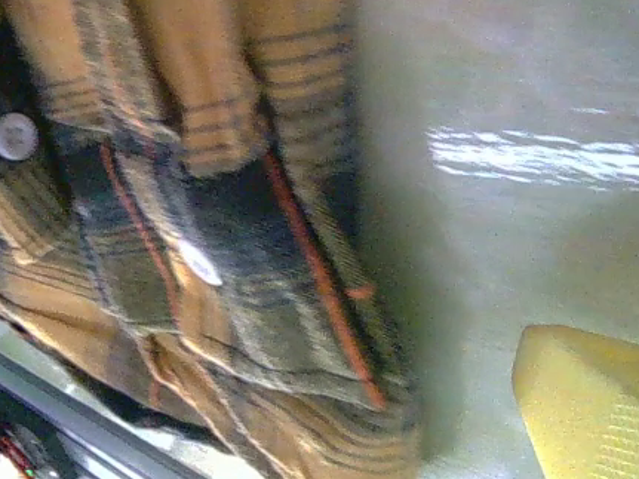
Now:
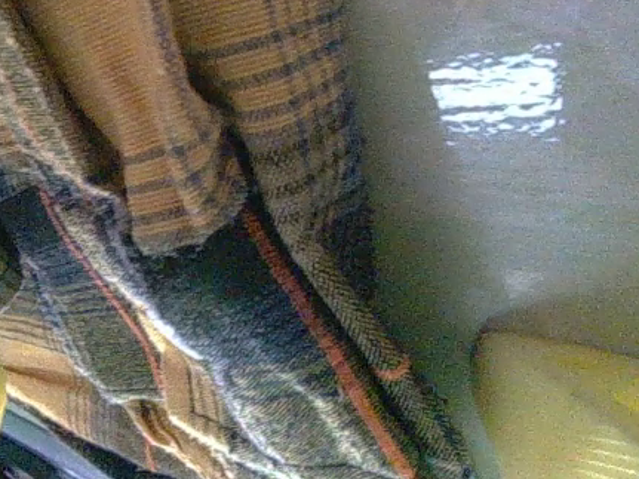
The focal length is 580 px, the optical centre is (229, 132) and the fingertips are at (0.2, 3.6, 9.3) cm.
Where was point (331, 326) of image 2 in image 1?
[318, 249]
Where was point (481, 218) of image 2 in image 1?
[439, 194]
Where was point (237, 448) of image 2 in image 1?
[235, 361]
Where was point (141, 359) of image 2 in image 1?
[163, 295]
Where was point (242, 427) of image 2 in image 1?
[241, 339]
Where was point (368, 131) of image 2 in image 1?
[361, 118]
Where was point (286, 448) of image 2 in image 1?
[275, 353]
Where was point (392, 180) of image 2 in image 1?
[375, 158]
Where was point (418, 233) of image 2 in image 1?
[391, 200]
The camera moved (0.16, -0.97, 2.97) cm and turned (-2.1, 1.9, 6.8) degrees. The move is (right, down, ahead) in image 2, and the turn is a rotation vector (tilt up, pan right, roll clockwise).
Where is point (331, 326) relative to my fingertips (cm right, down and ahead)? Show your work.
In image 1: (318, 249)
Lens distortion: small
Without the rotation = (318, 249) rotated by (2.1, -1.9, -6.8) degrees = (310, 216)
Parallax in y = 216 - 326 = -110 px
Pixels from centre = 216 - 132 = 84 px
Depth = (focal length * move down - pixels from centre * move ahead) / parallax = (580 * (-0.97) - 84 * 2.97) / (-110) = (-562.6 - 249.48) / (-110) = -812.08 / (-110) = 7.4 cm
Right of the camera = (x - centre x) * depth / focal length = (331 - 229) * 7.4 / 580 = 1.3 cm
Down from the camera = (y - centre y) * depth / focal length = (326 - 132) * 7.4 / 580 = 2.5 cm
From the fingertips = (right, down, depth) - fingertips = (1.3, 2.5, 7.4) - (0.2, 3.6, 9.3) = (1.1, -1.1, -1.9) cm
Between the fingers? no
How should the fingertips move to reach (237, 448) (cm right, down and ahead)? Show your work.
In image 1: (235, 361)
Lens distortion: small
Without the rotation = (235, 361) rotated by (2.1, -1.9, -6.8) degrees = (241, 336)
Parallax in y = 336 - 448 = -112 px
Pixels from centre = 336 - 132 = 204 px
Depth = (focal length * move down - pixels from centre * move ahead) / parallax = (580 * (-0.97) - 204 * 2.97) / (-112) = (-562.6 - 605.88) / (-112) = -1168.48 / (-112) = 10.4 cm
Right of the camera = (x - centre x) * depth / focal length = (237 - 229) * 10.4 / 580 = 0.1 cm
Down from the camera = (y - centre y) * depth / focal length = (448 - 132) * 10.4 / 580 = 5.7 cm
From the fingertips = (right, down, depth) - fingertips = (0.1, 5.7, 10.4) - (0.2, 3.6, 9.3) = (-0.1, 2.1, 1.1) cm
Between the fingers? no
